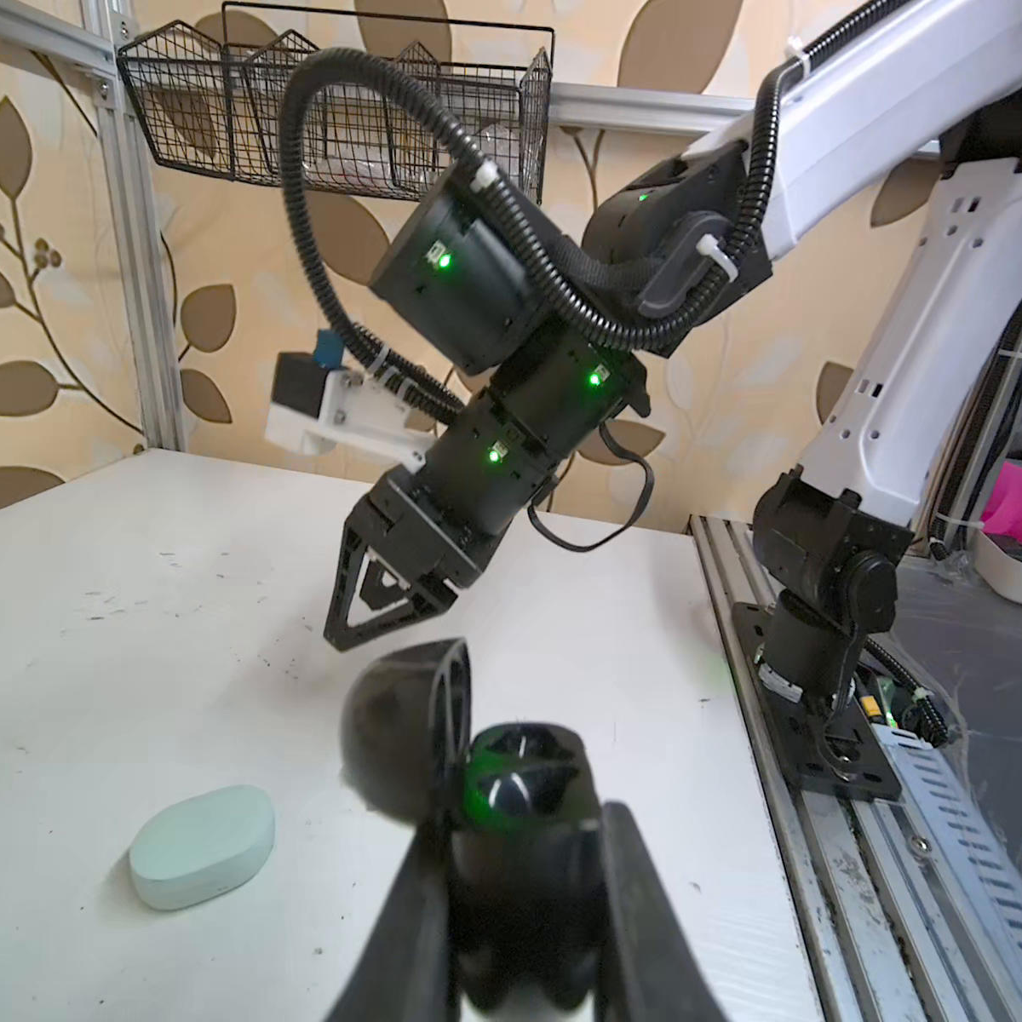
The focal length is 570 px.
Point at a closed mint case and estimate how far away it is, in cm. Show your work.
Pixel: (201, 846)
Edge pixels: (185, 800), (221, 894)
Size in pixels = √((221 − 185)² + (894 − 800)²) = 101 px
Real size ≈ 4.4 cm
Depth = focal length × real size ÷ size in pixels = 570 × 4.4 ÷ 101 = 24.8 cm
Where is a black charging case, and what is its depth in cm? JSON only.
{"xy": [525, 788], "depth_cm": 7.8}
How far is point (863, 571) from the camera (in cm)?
34.3
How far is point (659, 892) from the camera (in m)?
0.069
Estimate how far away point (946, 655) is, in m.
0.500
